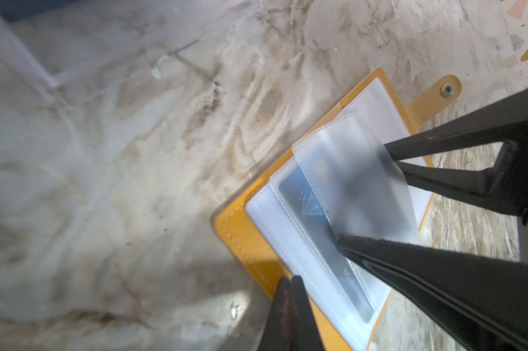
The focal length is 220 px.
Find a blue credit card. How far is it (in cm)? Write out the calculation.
Pixel: (294, 188)
Edge pixels: (287, 176), (368, 321)
Apparent size = √((368 - 287)² + (321 - 176)²) = 166 px
Actual size ≈ 8.6 cm
Depth = focal length × actual size / apparent size = 220 × 8.6 / 166 = 11.4 cm
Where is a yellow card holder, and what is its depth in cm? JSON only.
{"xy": [238, 233], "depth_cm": 9.1}
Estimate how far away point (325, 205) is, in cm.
11.0
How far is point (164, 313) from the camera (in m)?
0.077
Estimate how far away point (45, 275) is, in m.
0.063
